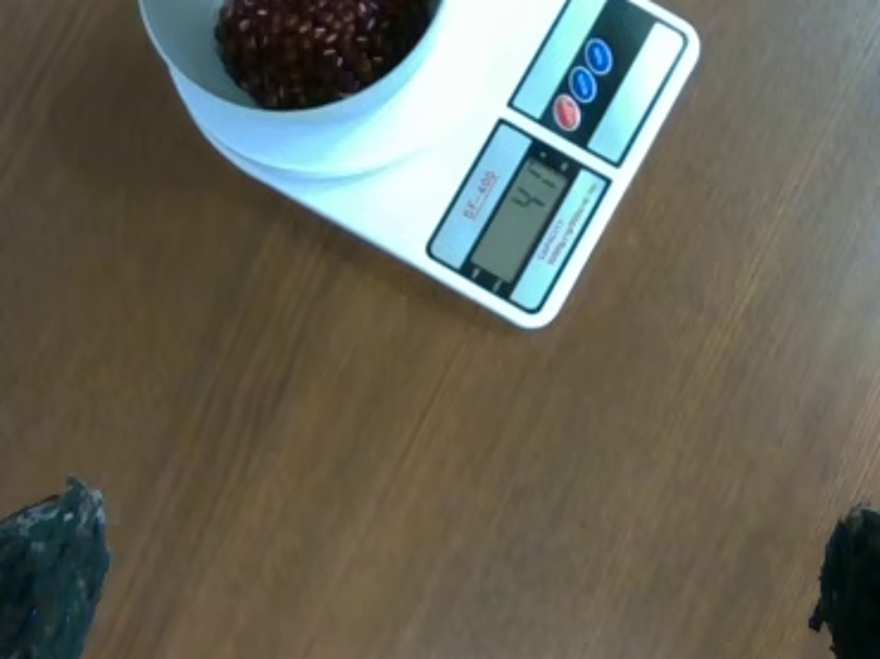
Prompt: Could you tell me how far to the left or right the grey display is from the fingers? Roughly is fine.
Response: 26 mm right

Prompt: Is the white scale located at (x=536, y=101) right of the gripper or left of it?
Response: Right

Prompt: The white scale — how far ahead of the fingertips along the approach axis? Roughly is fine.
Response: 265 mm

